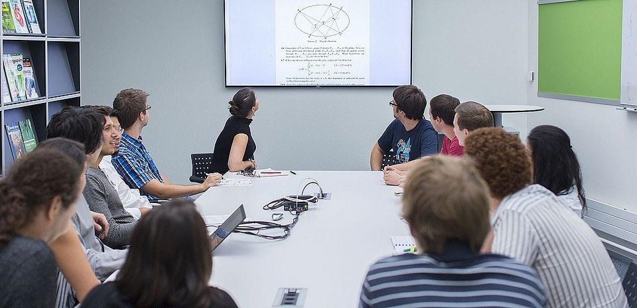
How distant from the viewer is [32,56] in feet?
13.7

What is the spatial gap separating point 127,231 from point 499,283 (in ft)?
6.58

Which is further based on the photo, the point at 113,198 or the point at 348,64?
the point at 348,64

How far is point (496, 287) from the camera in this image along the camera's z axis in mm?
1422

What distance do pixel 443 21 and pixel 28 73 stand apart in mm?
3581

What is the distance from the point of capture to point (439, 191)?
1413mm

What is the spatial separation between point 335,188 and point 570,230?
2.17 metres

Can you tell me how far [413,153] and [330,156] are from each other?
162 centimetres

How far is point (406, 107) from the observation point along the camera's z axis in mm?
4586

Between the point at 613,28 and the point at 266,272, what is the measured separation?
139 inches

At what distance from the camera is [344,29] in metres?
5.95

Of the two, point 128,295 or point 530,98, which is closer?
point 128,295

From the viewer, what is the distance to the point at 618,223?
4711 millimetres

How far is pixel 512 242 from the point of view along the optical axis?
1825 mm

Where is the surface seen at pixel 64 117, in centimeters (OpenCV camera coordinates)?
(-107, -16, 279)

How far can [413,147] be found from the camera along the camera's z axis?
15.4 ft

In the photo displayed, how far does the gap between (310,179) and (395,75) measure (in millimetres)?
2083

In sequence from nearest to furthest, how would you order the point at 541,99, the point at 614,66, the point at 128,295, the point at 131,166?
the point at 128,295 < the point at 131,166 < the point at 614,66 < the point at 541,99

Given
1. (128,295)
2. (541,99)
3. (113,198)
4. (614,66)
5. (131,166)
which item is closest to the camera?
(128,295)

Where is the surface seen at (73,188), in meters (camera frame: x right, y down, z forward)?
(-0.61, 0.09, 1.66)

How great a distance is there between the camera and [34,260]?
1.52 metres

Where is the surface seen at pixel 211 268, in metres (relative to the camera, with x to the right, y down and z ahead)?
(-0.23, 0.24, 1.40)

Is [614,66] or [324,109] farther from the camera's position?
[324,109]
